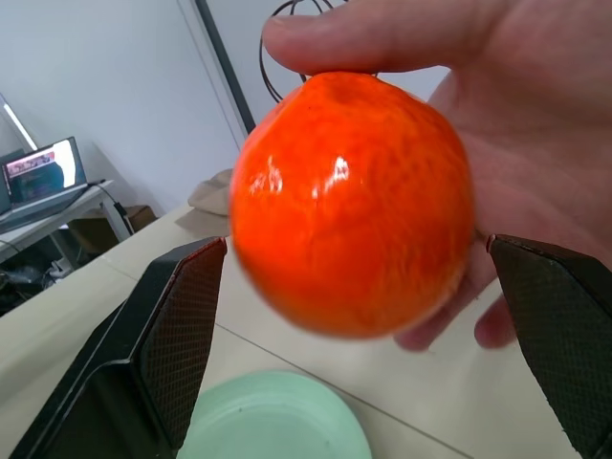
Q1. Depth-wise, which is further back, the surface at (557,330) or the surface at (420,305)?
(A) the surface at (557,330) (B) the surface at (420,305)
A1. (B) the surface at (420,305)

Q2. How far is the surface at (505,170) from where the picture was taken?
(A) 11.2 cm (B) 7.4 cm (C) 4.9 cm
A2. (A) 11.2 cm

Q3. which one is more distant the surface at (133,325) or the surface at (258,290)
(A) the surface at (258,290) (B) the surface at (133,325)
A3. (A) the surface at (258,290)

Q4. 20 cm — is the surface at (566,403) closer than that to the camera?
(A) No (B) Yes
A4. (B) Yes

